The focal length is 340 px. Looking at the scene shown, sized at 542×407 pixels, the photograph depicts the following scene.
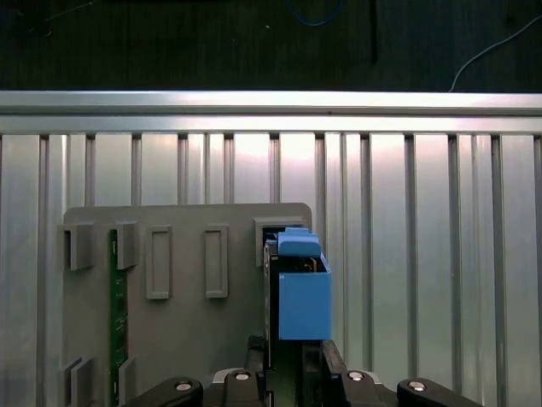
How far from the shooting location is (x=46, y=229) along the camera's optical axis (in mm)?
281

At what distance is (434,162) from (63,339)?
13.83 inches

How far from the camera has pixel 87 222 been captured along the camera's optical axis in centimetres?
27.2

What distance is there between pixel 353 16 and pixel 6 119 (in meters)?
1.126

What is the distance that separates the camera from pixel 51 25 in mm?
1092

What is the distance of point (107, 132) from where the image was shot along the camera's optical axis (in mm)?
289

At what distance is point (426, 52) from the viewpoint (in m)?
1.134

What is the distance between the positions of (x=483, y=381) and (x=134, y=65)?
118.3 cm

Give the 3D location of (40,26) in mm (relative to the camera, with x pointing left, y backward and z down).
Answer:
(746, -1090, -573)

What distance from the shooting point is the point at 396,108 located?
0.297m

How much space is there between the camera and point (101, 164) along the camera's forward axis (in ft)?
0.937

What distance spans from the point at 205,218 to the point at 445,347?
237mm

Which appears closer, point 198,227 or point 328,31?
point 198,227

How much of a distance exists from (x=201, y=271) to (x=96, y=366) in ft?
0.377

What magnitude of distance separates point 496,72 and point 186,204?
50.36 inches

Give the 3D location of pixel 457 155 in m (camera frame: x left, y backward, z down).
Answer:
(-0.167, -0.300, -0.043)

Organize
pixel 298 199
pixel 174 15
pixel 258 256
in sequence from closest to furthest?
pixel 258 256 < pixel 298 199 < pixel 174 15

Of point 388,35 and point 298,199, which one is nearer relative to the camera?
point 298,199

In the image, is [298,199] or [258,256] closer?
[258,256]

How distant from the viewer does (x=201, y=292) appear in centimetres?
27.4

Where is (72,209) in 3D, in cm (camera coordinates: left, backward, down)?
(16.4, -27.8, 0.5)

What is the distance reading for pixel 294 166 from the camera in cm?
29.3

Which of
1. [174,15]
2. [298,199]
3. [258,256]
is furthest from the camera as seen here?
[174,15]
